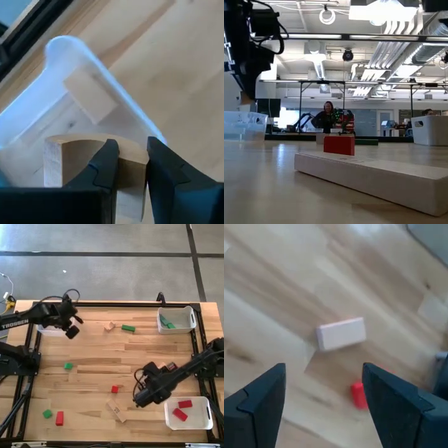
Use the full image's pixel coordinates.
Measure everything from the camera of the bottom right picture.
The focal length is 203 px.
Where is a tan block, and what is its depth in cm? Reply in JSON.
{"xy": [341, 334], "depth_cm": 25.0}
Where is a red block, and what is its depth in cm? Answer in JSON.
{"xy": [358, 394], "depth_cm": 25.7}
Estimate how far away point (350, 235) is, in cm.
27.4
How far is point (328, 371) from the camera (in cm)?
25.6
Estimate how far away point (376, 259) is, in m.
0.29
